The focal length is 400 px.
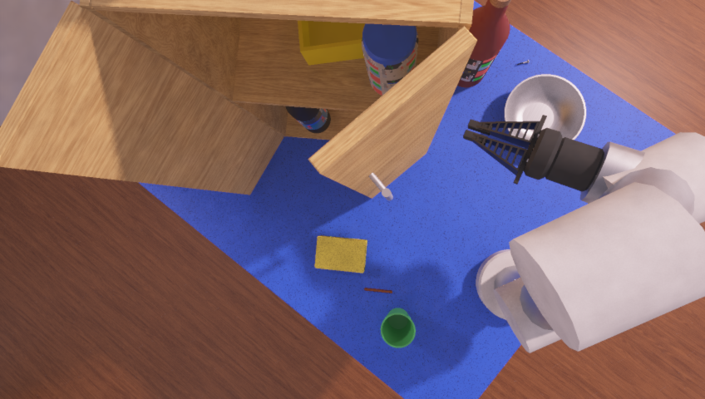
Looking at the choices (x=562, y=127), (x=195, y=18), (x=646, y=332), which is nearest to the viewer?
(x=195, y=18)

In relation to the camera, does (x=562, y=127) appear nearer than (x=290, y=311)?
Yes

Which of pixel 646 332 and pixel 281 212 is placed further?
pixel 646 332

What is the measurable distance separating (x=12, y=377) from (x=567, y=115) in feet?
7.644

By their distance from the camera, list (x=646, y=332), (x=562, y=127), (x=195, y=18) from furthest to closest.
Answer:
(x=646, y=332) → (x=562, y=127) → (x=195, y=18)

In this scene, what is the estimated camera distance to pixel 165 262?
1691 mm

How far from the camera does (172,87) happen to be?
1.530 feet

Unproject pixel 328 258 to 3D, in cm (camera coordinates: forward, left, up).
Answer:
(83.1, 4.9, -12.0)

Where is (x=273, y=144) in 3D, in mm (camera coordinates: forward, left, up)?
(845, 164, 116)

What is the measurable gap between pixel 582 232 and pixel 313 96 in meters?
0.394

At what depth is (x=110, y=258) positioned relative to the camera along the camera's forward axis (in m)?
1.720

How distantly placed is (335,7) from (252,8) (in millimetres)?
63

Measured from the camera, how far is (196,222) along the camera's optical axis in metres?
0.896

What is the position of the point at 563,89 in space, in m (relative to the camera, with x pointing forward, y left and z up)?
(0.789, -0.411, 0.215)

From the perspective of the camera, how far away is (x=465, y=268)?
32.49 inches

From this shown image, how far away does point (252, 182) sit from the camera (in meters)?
0.852

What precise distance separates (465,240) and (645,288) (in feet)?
1.744

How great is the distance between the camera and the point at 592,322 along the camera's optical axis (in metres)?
0.303

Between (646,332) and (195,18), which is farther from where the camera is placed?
(646,332)

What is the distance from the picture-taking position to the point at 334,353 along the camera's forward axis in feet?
5.239

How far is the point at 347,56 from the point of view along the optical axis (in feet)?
1.853

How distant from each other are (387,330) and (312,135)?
1.409ft

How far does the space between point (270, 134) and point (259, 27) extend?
24.3cm
